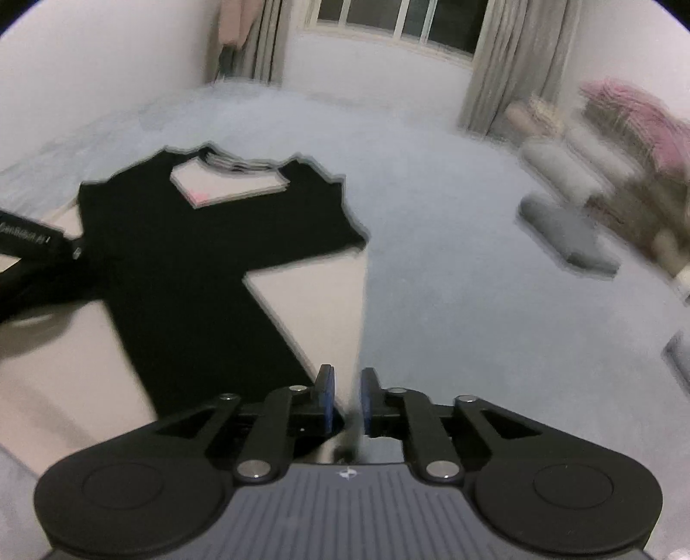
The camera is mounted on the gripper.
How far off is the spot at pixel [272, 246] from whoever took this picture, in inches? around 10.2 in
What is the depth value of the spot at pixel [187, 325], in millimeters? around 179 mm
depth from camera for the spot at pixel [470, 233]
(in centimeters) around 38.6 cm
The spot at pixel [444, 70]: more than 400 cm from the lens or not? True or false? false
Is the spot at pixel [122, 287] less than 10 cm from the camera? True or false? false
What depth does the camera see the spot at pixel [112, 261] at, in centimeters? around 20.4 cm
